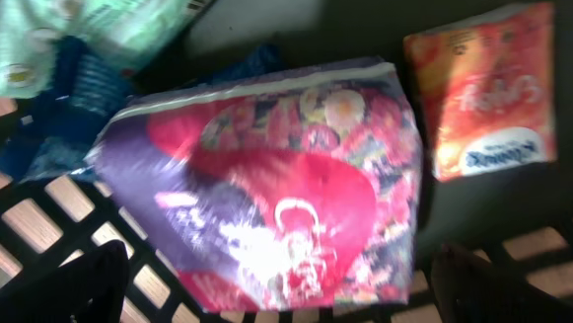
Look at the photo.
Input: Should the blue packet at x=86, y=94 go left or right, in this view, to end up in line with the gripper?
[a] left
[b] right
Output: b
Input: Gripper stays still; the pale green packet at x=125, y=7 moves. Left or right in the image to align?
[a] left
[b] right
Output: b
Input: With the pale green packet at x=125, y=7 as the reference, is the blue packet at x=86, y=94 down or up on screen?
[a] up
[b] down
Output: b
